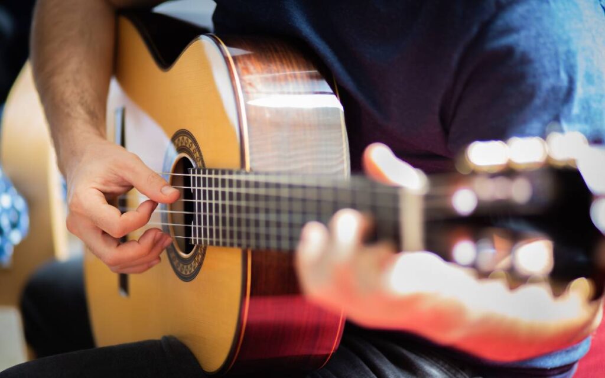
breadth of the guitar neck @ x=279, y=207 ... 53 millimetres.
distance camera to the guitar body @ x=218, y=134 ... 704 millimetres.
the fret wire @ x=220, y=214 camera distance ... 686 millimetres.
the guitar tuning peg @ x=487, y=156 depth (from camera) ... 523 millimetres.
